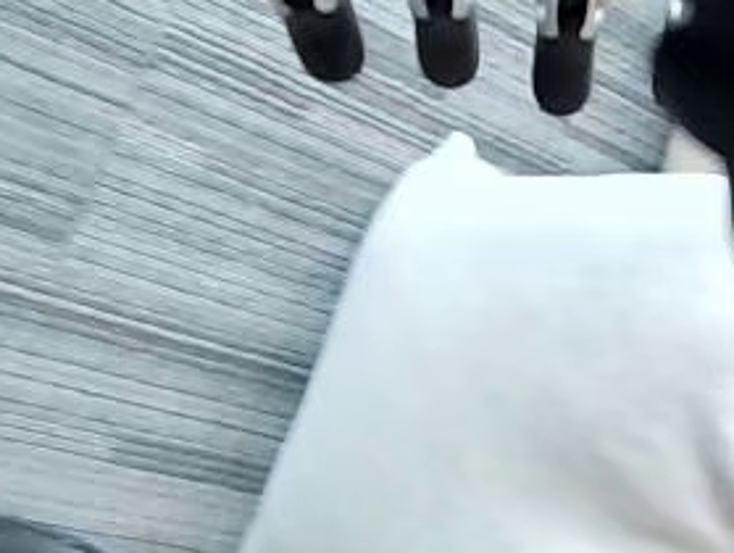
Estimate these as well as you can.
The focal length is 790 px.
> Give me the difference in range between the spot at 51,448 and the spot at 298,1, the first being farther. Measure in m.
0.447
> Work out which of the spot at 519,467 and the spot at 427,30 is closer to the camera.
spot at 427,30
> What's the depth of the spot at 88,30 in this frame, in m?
0.606
> In this image, is the spot at 201,175 over 1 meter away from the camera?
No
> For this image, determine the depth of the spot at 240,446. Measure in m.
0.627
> How distant is the spot at 51,448 from the spot at 201,175, in m?
0.208
